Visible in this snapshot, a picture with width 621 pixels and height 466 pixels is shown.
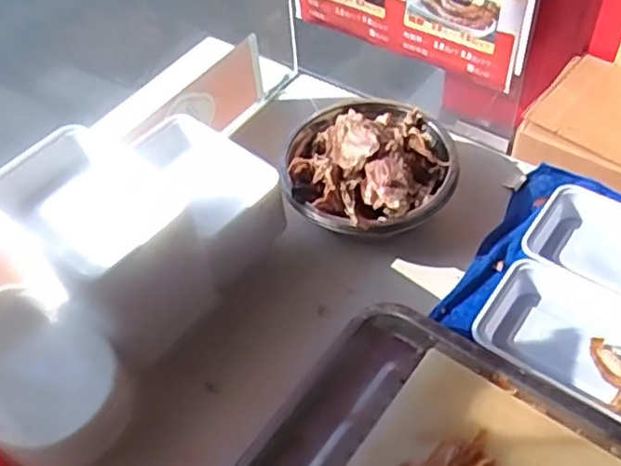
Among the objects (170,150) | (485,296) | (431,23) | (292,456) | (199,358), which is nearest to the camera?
(292,456)

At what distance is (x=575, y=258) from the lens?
26.41 inches

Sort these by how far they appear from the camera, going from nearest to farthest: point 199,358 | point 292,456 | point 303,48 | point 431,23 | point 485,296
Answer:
1. point 292,456
2. point 199,358
3. point 485,296
4. point 431,23
5. point 303,48

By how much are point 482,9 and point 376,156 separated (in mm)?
981

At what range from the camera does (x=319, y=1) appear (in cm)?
152.1

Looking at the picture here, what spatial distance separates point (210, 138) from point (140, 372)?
310mm

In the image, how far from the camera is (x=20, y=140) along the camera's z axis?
0.65 metres

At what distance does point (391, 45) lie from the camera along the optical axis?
1627 mm

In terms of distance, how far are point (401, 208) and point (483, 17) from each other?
39.29 inches

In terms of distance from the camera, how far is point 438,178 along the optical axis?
2.412 ft

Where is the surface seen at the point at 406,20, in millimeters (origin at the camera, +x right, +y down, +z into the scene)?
(223, -492, 1536)

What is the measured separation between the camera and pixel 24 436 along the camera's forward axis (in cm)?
57.0

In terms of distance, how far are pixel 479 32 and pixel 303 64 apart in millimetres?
846

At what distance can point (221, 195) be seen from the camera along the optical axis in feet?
2.44

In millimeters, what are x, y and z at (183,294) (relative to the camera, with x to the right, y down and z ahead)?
(-118, 58, 614)

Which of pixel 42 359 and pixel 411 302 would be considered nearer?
pixel 42 359

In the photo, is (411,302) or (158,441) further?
(411,302)

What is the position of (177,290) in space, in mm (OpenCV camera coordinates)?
(-123, 53, 611)

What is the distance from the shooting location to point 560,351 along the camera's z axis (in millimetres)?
619

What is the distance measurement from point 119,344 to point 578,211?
0.48 m

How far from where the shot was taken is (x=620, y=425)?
0.55 metres

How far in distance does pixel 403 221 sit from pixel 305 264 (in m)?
0.13

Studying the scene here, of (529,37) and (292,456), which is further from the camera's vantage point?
(529,37)
